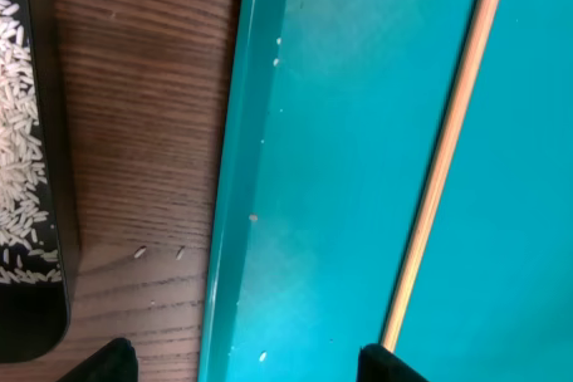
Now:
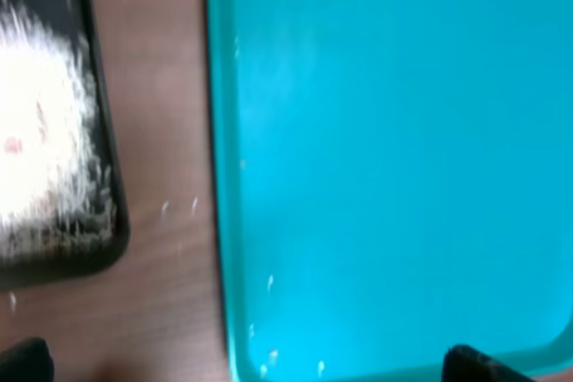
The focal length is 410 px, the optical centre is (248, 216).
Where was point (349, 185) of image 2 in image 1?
[395, 263]
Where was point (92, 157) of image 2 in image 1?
[42, 181]
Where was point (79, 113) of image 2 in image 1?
[27, 118]
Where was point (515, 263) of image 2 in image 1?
out of view
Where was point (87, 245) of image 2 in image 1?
[31, 286]
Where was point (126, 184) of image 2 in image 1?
[89, 218]
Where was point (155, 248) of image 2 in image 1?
[120, 299]
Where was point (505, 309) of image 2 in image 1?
out of view
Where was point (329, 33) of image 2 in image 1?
[430, 48]
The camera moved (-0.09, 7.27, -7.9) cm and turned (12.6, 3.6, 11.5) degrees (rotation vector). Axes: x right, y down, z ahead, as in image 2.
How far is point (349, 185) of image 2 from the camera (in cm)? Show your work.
Match in image 1: (395, 263)
Lens distortion: small
With the camera's turn undone = (395, 263) rotated by (-12.6, -3.6, -11.5) degrees = (388, 326)
Parallax in y = 326 - 185 = 141 px
Pixels from centre = 326 - 216 = 110 px
Depth = (focal length · move down - pixels from centre · move ahead) / parallax = (410 · 7.27 - 110 · (-7.9)) / 141 = (2980.7 - (-869)) / 141 = 3849.7 / 141 = 27.3 cm
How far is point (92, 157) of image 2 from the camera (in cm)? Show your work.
Match in image 1: (42, 181)
Lens distortion: small
With the camera's turn undone = (42, 181) rotated by (-12.6, -3.6, -11.5) degrees = (11, 318)
Parallax in y = 318 - 157 = 161 px
Pixels from centre = 318 - 216 = 102 px
Depth = (focal length · move down - pixels from centre · move ahead) / parallax = (410 · 7.27 - 102 · (-7.9)) / 161 = (2980.7 - (-805.8)) / 161 = 3786.5 / 161 = 23.5 cm
